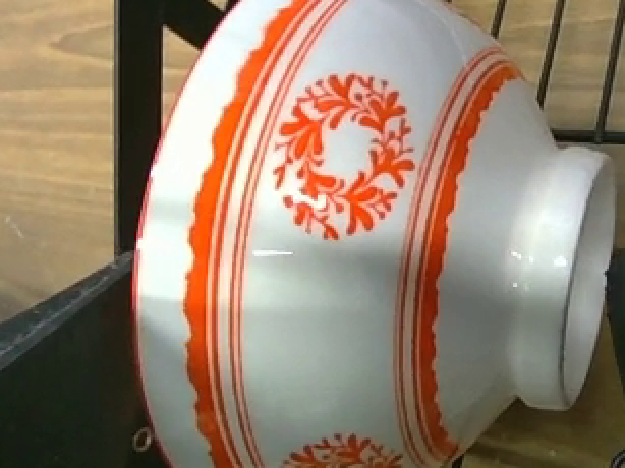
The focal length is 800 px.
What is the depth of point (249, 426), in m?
0.12
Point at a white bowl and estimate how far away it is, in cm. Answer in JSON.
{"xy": [373, 253], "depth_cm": 12.1}
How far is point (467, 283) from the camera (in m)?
0.13
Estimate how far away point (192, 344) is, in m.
0.12
